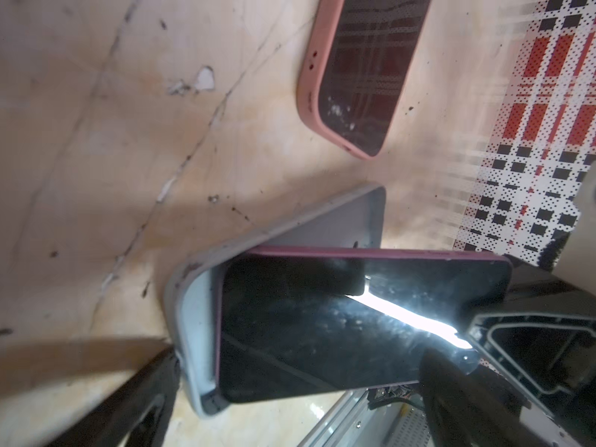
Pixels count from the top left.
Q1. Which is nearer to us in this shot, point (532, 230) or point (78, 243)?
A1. Point (78, 243).

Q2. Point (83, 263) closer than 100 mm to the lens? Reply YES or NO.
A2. YES.

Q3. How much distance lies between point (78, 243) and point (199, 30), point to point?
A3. 63 mm.

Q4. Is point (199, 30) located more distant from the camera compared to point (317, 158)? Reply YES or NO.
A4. NO.

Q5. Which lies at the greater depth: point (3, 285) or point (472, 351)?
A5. Point (472, 351).

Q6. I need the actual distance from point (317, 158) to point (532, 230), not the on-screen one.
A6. 634 mm.

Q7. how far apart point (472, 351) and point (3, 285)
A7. 192 mm.

